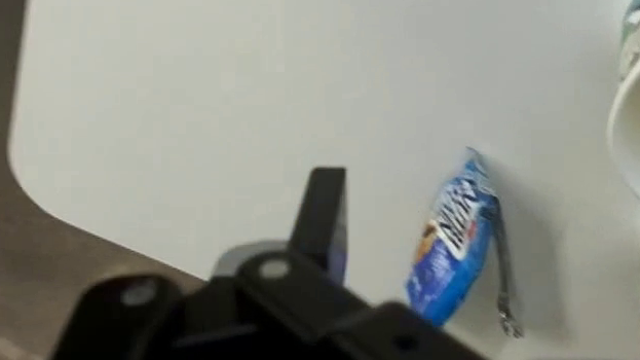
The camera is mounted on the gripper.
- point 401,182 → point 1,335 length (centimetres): 164.8
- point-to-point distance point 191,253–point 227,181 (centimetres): 6.9
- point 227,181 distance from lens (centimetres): 49.5
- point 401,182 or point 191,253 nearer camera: point 401,182
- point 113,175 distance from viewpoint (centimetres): 51.5
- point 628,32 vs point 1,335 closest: point 628,32
